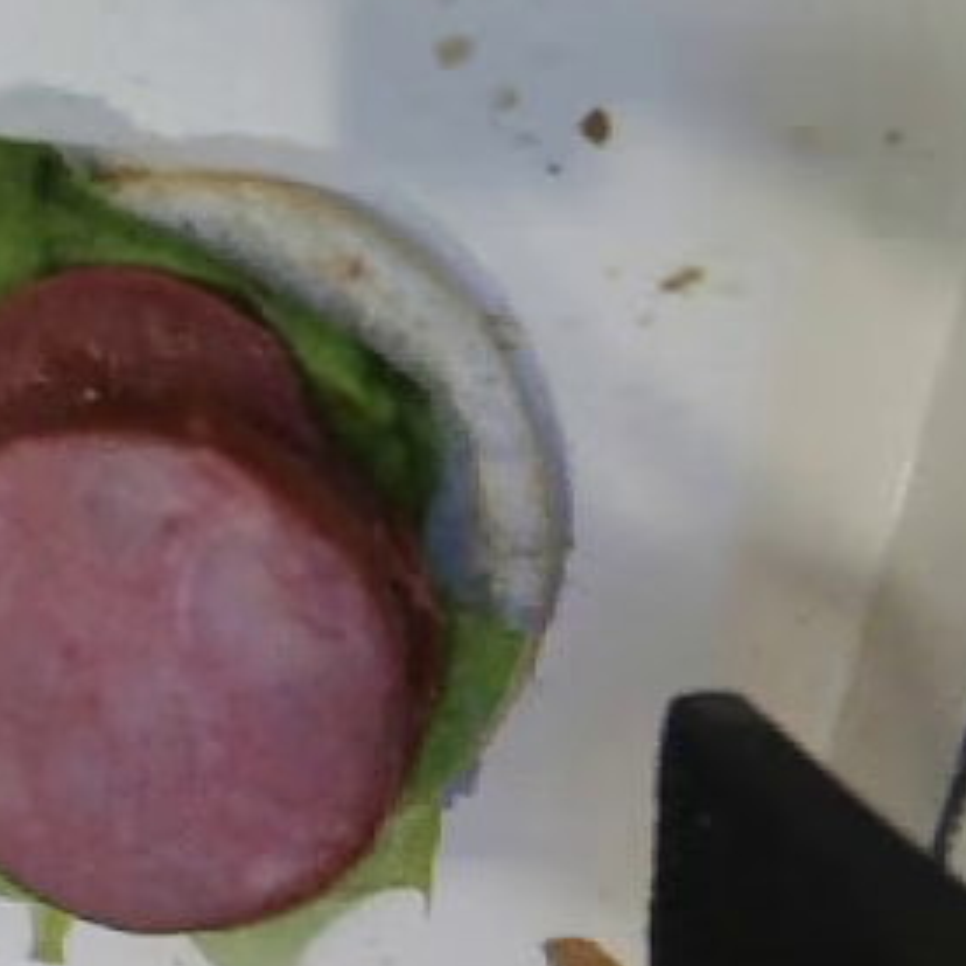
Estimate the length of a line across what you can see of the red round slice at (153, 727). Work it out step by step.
Actual size ≈ 6.0 cm
Edge pixels: (102, 424), (188, 927)
Apparent size = √((188 − 102)² + (927 − 424)²) = 510 px
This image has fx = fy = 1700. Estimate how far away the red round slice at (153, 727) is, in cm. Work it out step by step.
Depth = focal length × actual size / apparent size = 1700 × 6.0 / 510 = 20.0 cm
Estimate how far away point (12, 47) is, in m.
0.217
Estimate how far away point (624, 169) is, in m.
0.207
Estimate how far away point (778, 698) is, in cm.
22.3
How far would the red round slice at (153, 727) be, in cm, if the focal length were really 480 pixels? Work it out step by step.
Depth = focal length × actual size / apparent size = 480 × 6.0 / 510 = 5.6 cm
